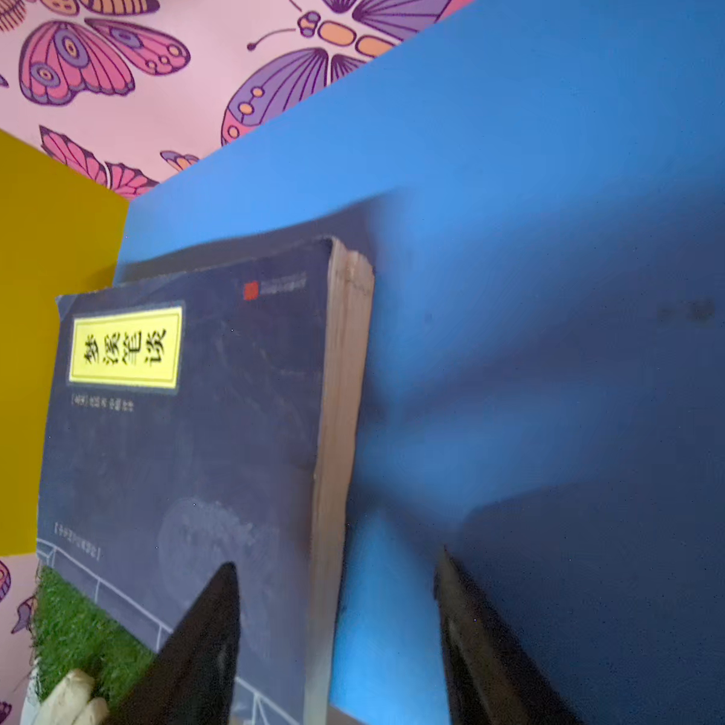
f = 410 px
**Does the yellow label at (124,351) need to be pushed right or left to be horizontally centred in the photo?**
right

**Looking at this image, would you say the dark portrait book at (208,371) sits more than 0.2 m from the gripper's fingertips in a direct line? Write 1 for yes and 0 for no.**
0

**After a forward step of 0.2 m, would the gripper's fingertips sit beyond the yellow label at (124,351)? Write 1 for yes and 0 for no.**
1

